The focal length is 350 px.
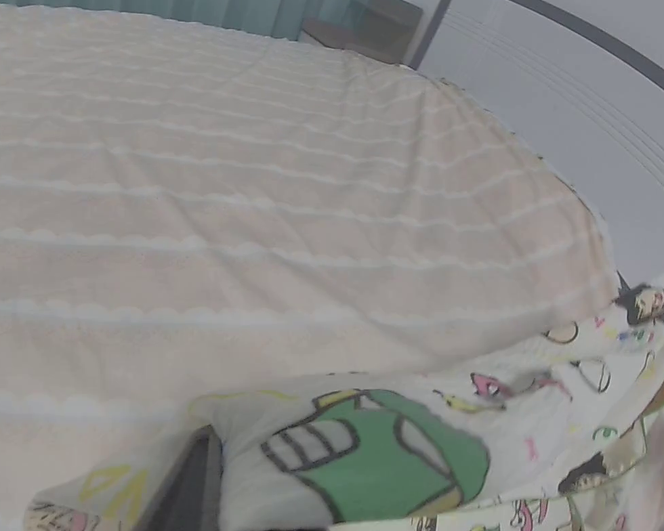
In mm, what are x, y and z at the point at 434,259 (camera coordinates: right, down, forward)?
(132, -7, 461)

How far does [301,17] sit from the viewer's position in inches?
52.12

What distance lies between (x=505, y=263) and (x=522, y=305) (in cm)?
8.0

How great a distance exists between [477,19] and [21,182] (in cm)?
134.9

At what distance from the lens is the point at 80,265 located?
0.791 feet

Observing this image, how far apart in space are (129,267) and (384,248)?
11.44 inches

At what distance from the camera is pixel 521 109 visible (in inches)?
37.57

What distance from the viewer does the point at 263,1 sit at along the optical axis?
1.15 m

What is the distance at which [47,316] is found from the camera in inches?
7.92

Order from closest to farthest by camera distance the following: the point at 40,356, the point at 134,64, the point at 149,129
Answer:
the point at 40,356
the point at 149,129
the point at 134,64

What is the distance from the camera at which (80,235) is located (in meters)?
0.26

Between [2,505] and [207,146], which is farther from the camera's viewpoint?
[207,146]

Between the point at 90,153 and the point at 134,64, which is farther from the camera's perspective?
the point at 134,64

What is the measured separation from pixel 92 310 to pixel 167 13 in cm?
131.0

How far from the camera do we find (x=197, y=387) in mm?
227

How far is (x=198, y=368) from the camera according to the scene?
0.24 metres

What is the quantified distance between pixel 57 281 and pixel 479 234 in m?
0.57

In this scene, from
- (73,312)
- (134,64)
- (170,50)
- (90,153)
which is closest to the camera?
(73,312)

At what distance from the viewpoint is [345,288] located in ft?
1.18

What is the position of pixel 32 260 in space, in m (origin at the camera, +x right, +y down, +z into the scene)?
(-0.244, -0.002, 0.219)

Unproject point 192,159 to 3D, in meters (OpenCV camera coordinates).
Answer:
(-0.168, -0.133, 0.397)

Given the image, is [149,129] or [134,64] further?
[134,64]

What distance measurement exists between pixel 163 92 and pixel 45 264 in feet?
1.29
